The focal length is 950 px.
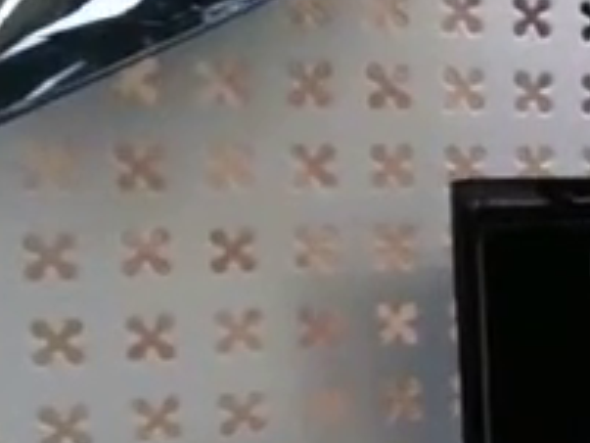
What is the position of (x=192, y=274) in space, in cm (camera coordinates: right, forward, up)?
(-1.3, 13.6, -0.7)

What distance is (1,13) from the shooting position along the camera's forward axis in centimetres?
11.4

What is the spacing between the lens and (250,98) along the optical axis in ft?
0.45

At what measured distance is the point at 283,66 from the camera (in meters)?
0.14

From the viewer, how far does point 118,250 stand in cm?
13.5

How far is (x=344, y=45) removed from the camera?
0.458ft

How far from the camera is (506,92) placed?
144mm

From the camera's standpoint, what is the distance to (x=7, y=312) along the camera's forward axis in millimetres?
133

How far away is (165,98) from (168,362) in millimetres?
35

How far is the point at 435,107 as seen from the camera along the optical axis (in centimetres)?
14.2

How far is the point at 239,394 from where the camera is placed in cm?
13.8

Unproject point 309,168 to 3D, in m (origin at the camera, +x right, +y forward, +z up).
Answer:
(0.003, 0.139, 0.007)

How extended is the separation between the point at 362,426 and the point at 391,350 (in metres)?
0.01

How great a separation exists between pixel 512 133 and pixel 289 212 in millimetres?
36

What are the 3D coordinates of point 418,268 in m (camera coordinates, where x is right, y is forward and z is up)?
(0.018, 0.142, -0.007)
